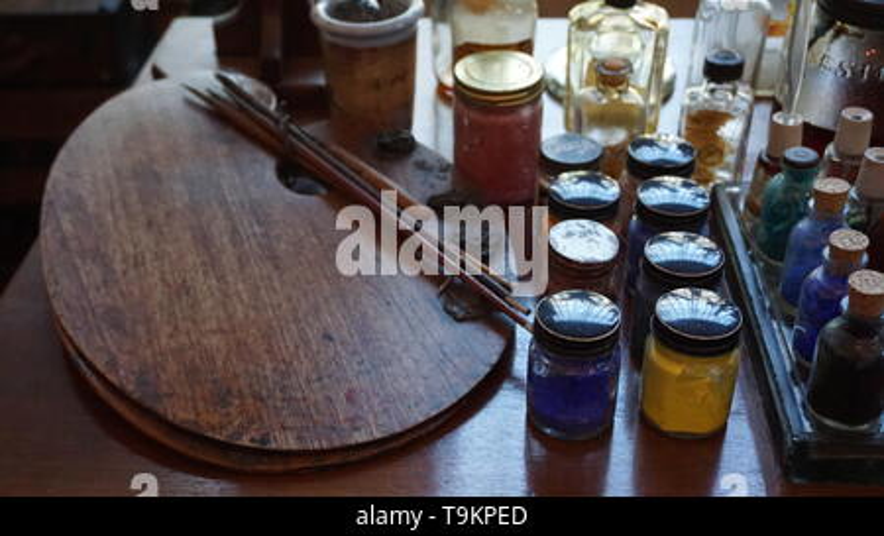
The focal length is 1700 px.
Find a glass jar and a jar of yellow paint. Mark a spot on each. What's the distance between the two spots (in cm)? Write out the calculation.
Glass jar: pixel (497, 126), depth ~ 109.6 cm
Jar of yellow paint: pixel (690, 364), depth ~ 91.6 cm
Gap across the image ~ 17.3 cm
Depth gap = 109.6 - 91.6 = 18.0 cm
Total distance = sqrt(gap across the image**2 + depth gap**2) = sqrt(17.3**2 + 18.0**2) = 25.0 cm
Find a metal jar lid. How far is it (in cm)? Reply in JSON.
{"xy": [497, 77], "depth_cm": 109.6}
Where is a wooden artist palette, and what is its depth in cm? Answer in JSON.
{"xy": [242, 297], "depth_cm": 102.7}
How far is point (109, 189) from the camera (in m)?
1.133
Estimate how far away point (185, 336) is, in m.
0.998
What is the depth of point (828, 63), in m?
1.096
